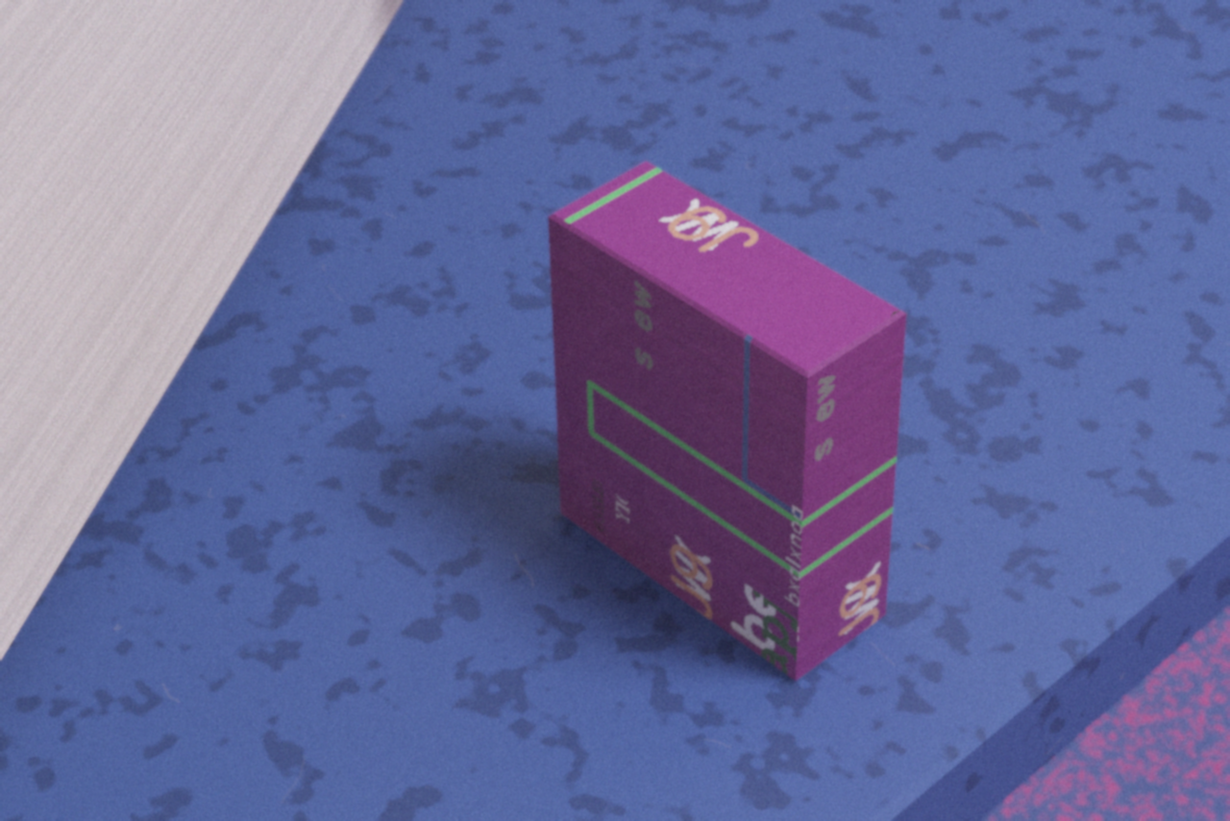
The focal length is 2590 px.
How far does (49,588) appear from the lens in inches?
21.67

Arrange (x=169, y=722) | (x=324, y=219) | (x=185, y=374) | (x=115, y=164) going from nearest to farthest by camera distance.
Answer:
(x=115, y=164) < (x=169, y=722) < (x=185, y=374) < (x=324, y=219)

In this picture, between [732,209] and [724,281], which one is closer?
[724,281]

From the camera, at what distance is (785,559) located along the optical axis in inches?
19.94

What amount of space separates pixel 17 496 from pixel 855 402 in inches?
7.19

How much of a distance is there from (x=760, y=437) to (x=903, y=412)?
10.3 cm

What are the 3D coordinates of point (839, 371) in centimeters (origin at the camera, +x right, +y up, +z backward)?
(4.2, 0.7, -48.0)

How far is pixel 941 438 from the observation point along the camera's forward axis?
58.2 centimetres

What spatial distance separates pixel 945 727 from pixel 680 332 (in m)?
0.096

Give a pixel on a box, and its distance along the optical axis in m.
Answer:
(725,413), 0.498 m

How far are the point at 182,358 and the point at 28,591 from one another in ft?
0.188

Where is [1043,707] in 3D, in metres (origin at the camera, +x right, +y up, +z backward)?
(0.087, -0.061, -0.529)

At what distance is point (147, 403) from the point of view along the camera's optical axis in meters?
0.401

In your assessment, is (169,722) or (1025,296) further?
(1025,296)

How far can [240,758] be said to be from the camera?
1.681 ft

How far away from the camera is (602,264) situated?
1.661 feet

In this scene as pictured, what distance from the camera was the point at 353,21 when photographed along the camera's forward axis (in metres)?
0.469

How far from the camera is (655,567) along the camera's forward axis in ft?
1.788
